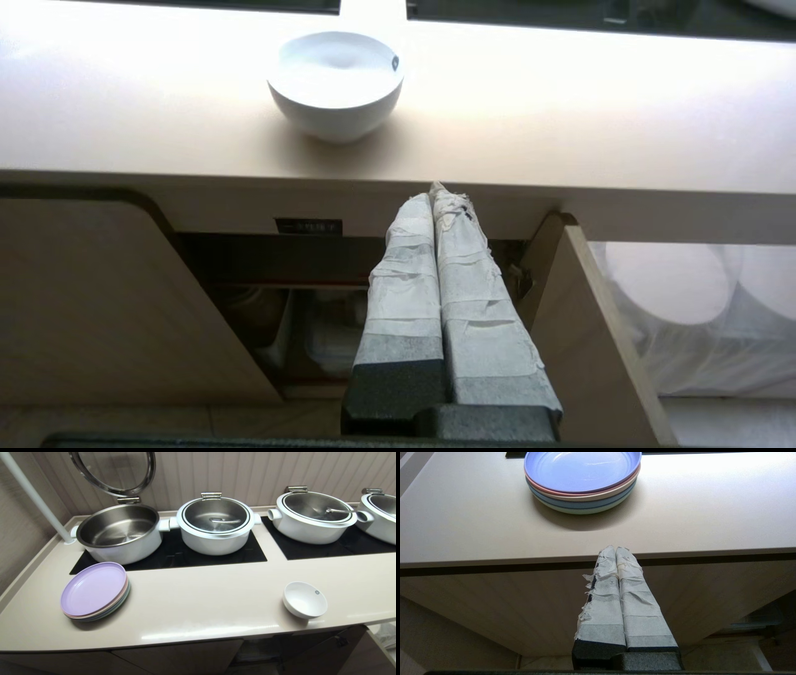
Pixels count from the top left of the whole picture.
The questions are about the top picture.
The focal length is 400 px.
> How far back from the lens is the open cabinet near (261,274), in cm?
Roughly 78.9 centimeters.
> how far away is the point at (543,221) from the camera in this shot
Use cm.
Roughly 43.0 centimeters.
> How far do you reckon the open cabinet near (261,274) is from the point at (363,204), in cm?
Roughly 48.1 centimeters.
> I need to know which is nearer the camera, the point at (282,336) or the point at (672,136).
The point at (672,136).
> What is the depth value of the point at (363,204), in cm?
Roughly 38.9 centimeters.
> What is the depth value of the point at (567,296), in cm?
Roughly 39.8 centimeters.
